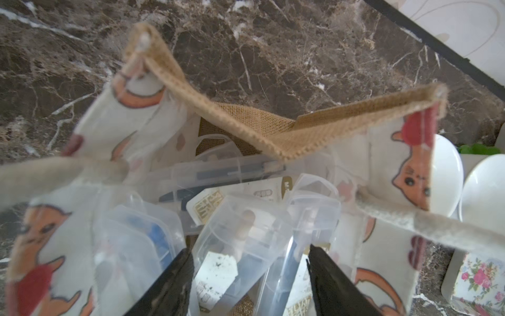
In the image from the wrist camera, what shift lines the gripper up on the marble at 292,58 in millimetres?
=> right: 50, then up: 92
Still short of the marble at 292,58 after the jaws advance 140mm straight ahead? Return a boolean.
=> True
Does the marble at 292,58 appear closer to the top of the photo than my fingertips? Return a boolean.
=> True
